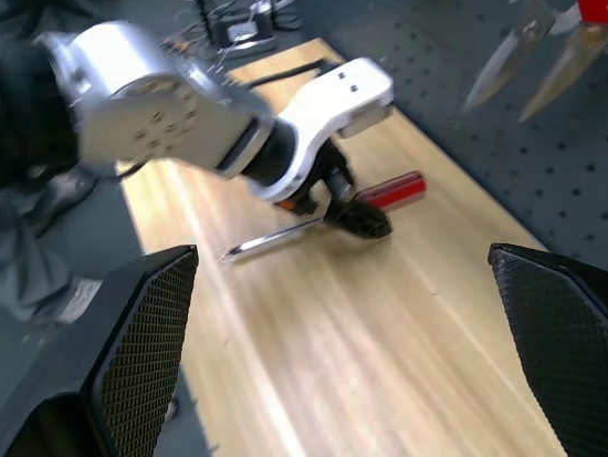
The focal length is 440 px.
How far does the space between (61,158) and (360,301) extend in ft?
0.745

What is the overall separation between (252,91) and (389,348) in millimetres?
199

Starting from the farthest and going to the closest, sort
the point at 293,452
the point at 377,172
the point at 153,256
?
the point at 377,172 > the point at 293,452 > the point at 153,256

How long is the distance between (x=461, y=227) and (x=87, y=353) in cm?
34.8

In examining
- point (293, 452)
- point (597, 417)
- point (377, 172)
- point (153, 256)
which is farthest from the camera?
point (377, 172)

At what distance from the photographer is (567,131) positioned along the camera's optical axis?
27.8cm

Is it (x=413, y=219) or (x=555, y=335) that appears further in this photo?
(x=413, y=219)

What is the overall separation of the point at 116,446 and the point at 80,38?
0.646 ft

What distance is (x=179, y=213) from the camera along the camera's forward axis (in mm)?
417

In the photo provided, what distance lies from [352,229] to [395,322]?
0.076 metres

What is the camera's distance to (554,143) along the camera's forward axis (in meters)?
0.293

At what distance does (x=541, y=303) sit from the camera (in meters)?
0.084

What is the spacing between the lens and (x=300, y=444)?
28.3 centimetres

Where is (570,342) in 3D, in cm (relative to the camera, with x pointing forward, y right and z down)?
(7.5, 4.6, 2.0)

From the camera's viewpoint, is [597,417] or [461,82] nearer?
[597,417]

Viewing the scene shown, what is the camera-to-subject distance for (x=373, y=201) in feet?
1.252

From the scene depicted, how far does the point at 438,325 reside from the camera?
1.048 feet

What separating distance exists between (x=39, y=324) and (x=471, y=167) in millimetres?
1249

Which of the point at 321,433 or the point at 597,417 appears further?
the point at 321,433

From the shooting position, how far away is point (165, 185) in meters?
0.443

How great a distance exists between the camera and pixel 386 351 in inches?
12.32

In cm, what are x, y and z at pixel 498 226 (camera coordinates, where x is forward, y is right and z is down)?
(36.5, 16.3, -0.2)

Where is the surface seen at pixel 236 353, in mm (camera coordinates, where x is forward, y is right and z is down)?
(324, -50, 92)
